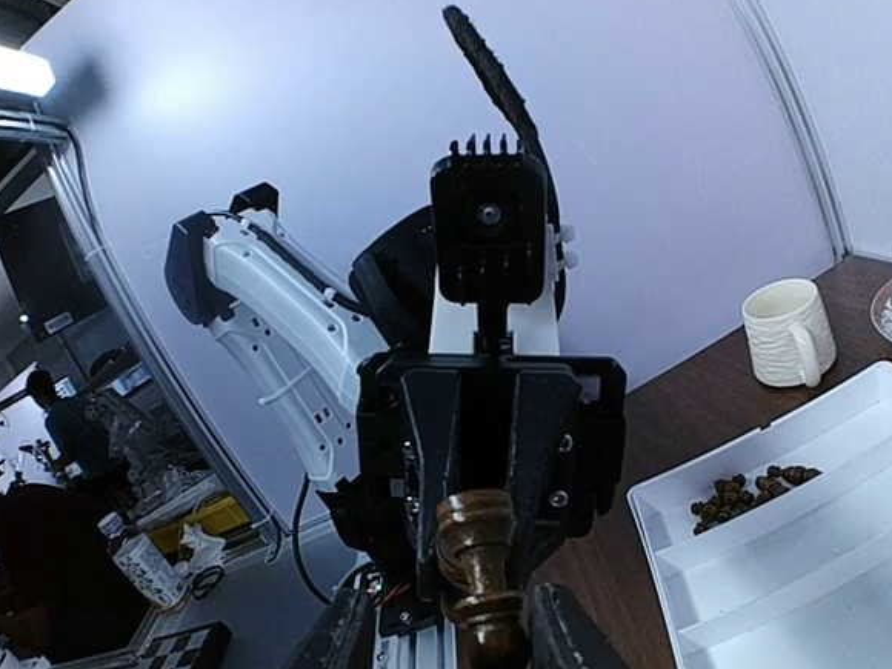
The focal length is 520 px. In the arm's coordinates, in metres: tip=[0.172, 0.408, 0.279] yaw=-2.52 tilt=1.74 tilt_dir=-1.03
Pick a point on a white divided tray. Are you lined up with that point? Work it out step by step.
White divided tray: pixel (797, 602)
Where the gripper would land if it went straight down: (454, 614)
Gap right in the image ≈ 0.130 m
Gap up in the image ≈ 0.138 m
Image right, in the arm's axes = (cos(yaw), sin(yaw)) = (cos(-2.52), sin(-2.52)) = (-0.813, -0.582)
Image up, in the arm's axes = (-sin(yaw), cos(yaw)) = (0.582, -0.813)
Move = gap right × image right + gap up × image up = 0.130 × (-0.813, -0.582) + 0.138 × (0.582, -0.813) = (-0.025, -0.188) m
Goal = tip + move = (0.172, 0.408) + (-0.025, -0.188) = (0.147, 0.220) m
Distance to move = √((-0.025)² + (-0.188)²) = 0.190 m
Lined up (within 0.02 m)? 0.190 ≥ 0.02, so no
